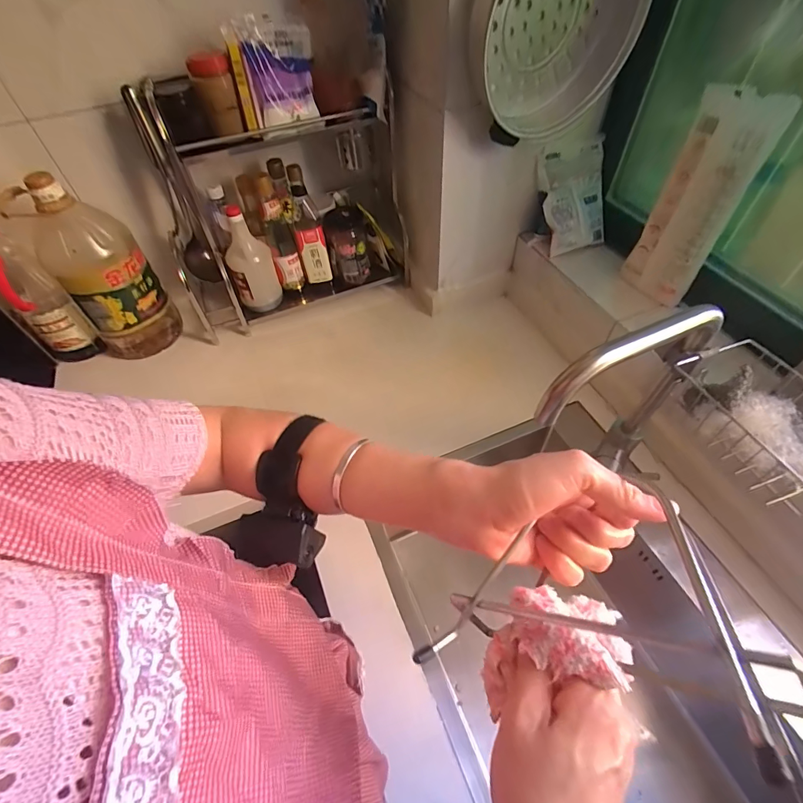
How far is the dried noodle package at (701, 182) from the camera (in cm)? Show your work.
Edges: (756, 91), (636, 288)
Actual size ≈ 35.2 cm
Size in pixels = √((756 - 636)² + (288 - 91)²) = 231 px
Focal length ≈ 410 px
Depth = focal length × actual size / size in pixels = 410 × 35.2 / 231 = 62.5 cm
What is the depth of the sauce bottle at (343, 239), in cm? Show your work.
Edges: (337, 202), (359, 285)
Actual size ≈ 19.0 cm
Size in pixels = √((359 - 337)² + (285 - 202)²) = 86 px
Depth = focal length × actual size / size in pixels = 410 × 19.0 / 86 = 90.6 cm
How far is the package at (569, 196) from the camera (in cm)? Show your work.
Edges: (570, 144), (577, 250)
Actual size ≈ 20.3 cm
Size in pixels = √((577 - 570)² + (250 - 144)²) = 106 px
Depth = focal length × actual size / size in pixels = 410 × 20.3 / 106 = 78.5 cm
